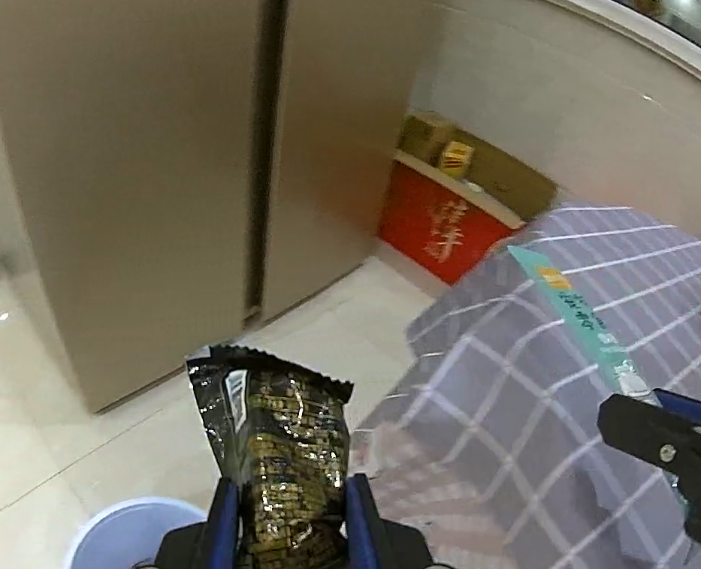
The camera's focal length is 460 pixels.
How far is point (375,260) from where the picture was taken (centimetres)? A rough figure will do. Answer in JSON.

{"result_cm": 146}

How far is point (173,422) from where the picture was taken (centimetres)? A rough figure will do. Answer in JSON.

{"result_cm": 89}

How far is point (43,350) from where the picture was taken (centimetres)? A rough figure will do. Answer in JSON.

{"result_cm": 94}

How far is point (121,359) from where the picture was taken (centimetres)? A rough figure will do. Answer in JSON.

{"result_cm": 82}

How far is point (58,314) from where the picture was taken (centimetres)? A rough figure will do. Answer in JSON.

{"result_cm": 65}

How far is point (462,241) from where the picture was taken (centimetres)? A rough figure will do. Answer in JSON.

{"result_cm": 134}

